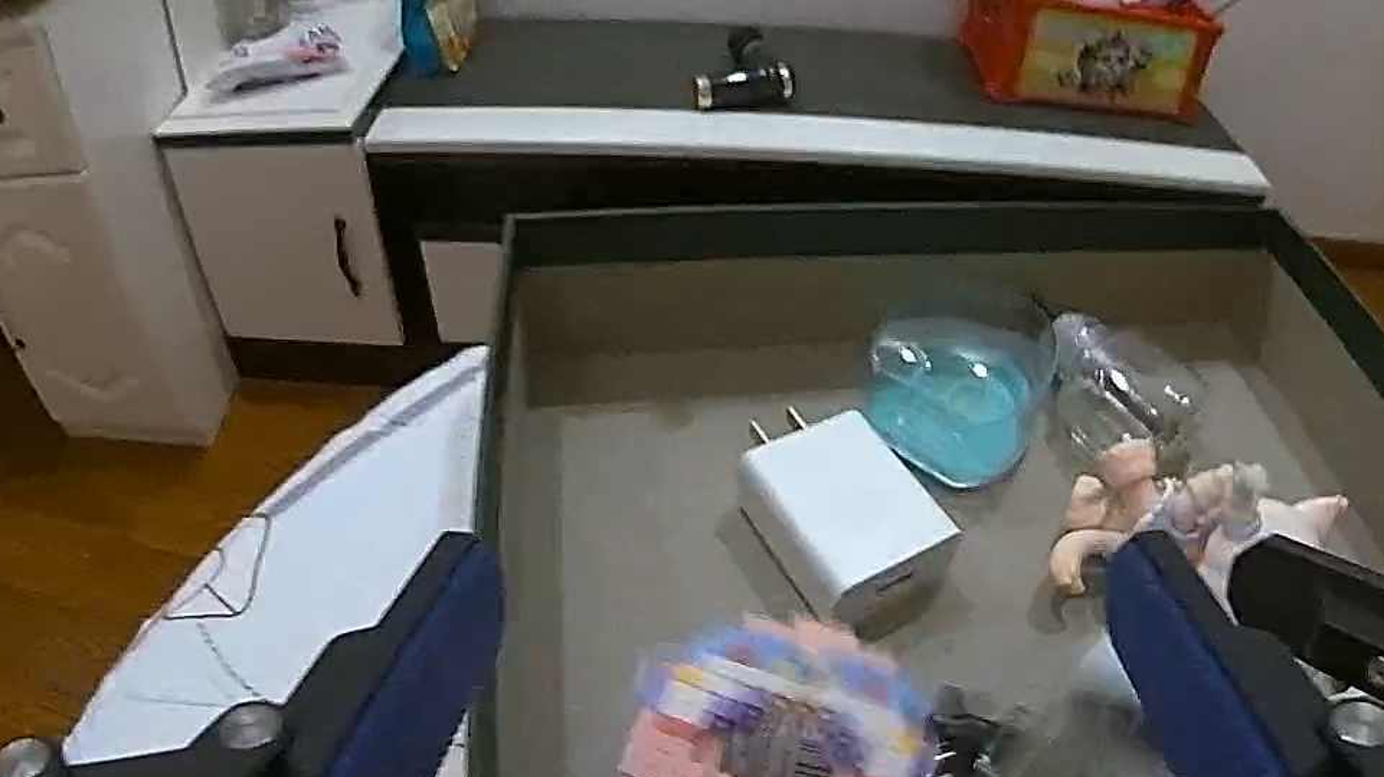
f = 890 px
Comparing closeness to the camera, which of these claims is accurate: the pink brick model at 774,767 is nearer or the white charger cube at 837,508 is nearer? -> the pink brick model is nearer
Suppose a radar at the camera lens pinged once. Would the echo off the pink brick model arrive after the echo off the white charger cube at 837,508? -> no
